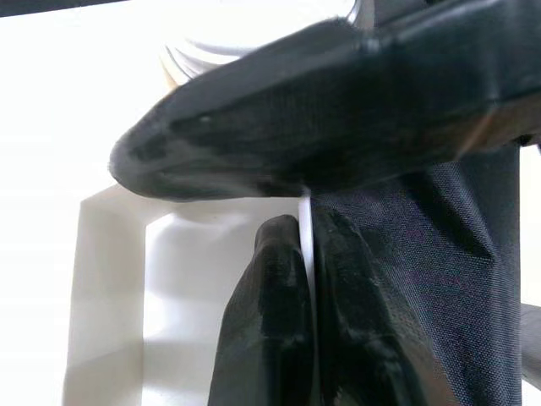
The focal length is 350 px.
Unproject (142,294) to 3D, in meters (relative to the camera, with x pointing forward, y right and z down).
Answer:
(0.128, -0.050, 0.035)

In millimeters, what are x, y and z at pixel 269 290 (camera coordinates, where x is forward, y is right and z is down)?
(62, -1, 16)

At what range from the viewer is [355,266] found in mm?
66

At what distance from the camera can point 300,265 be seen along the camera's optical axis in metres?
0.069

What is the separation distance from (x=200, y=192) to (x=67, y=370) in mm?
61

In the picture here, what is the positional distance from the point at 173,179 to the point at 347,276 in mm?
39

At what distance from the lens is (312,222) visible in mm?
79

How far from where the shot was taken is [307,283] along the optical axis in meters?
0.067

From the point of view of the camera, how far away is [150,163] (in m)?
0.066

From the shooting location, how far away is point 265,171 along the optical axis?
0.212 feet

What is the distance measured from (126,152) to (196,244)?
6.6 cm

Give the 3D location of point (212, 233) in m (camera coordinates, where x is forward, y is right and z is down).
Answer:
(0.129, -0.024, 0.012)

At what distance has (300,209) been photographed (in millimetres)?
84

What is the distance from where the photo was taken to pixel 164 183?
7.2 centimetres

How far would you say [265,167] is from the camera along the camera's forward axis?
0.208 ft

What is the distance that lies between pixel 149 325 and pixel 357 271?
94 mm

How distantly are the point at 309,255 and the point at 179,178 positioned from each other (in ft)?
0.104
